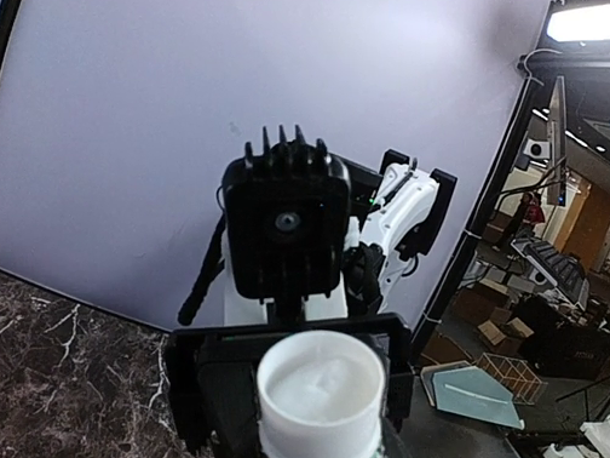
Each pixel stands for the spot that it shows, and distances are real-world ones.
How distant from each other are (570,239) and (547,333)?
231.9cm

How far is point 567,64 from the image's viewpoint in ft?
1.891

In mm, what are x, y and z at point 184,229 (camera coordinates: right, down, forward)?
(-224, 2, 752)

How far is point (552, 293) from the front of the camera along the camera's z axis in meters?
3.475

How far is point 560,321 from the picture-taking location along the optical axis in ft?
9.698

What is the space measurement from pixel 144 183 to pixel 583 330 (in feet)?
11.956

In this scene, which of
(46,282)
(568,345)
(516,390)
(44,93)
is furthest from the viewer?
(568,345)

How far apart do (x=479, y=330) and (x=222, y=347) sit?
374.4cm

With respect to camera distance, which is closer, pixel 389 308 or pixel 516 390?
pixel 389 308

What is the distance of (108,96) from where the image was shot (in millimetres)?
661

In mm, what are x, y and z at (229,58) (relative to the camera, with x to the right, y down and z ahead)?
(-131, -291, 666)

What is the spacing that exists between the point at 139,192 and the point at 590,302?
3.905 m

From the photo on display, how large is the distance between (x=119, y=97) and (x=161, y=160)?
0.140 m

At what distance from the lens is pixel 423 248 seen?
19.91 inches

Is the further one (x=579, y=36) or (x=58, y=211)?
(x=58, y=211)

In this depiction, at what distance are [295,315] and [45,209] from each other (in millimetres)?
733

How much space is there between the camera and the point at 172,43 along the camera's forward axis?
0.645m

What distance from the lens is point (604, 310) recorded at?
308.8 centimetres

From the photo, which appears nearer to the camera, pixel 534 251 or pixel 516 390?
pixel 534 251

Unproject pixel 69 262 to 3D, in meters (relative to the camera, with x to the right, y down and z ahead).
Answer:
(-0.474, 0.070, 0.746)

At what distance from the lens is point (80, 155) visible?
68.7cm

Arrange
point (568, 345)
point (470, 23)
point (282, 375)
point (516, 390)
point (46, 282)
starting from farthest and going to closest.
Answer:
1. point (568, 345)
2. point (516, 390)
3. point (46, 282)
4. point (470, 23)
5. point (282, 375)

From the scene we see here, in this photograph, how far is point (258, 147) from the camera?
0.722 m
